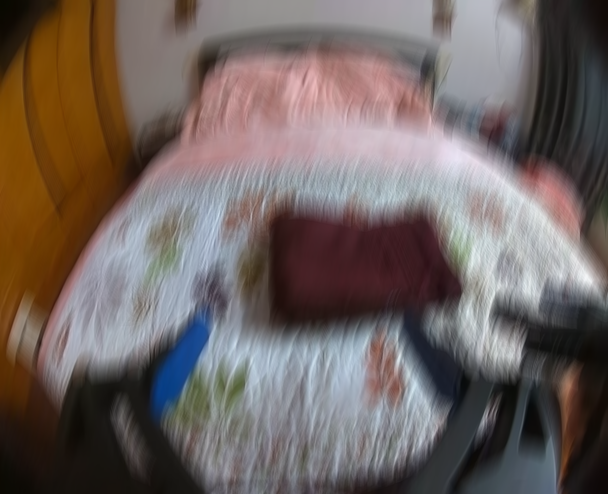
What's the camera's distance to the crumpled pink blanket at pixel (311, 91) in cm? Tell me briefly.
Around 105.8cm.
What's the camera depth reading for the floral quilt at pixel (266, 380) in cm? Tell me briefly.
It's 26.2cm away.
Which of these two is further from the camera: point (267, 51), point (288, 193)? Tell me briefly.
The more distant is point (267, 51).
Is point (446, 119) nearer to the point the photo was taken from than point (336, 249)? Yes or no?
no
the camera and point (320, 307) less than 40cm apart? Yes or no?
yes
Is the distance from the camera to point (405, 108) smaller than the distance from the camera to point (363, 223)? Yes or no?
no
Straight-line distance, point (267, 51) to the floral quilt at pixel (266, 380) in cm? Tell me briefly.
Estimated: 196.4cm.
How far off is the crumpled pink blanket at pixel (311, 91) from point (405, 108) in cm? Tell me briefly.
61.3cm
